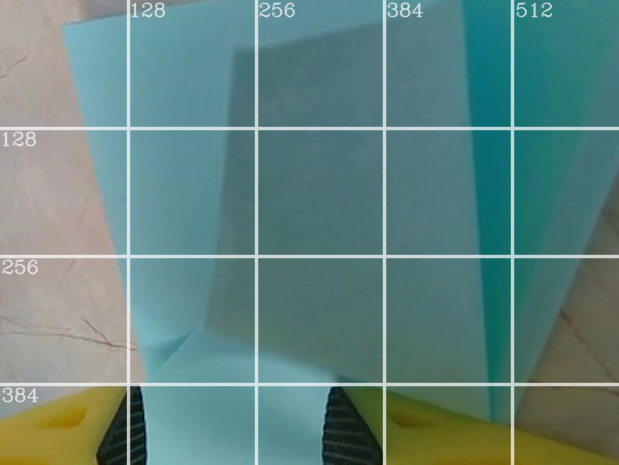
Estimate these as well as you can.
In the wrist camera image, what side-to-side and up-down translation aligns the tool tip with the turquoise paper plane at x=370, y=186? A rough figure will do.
You'd go 15 millimeters to the right and 36 millimeters up.
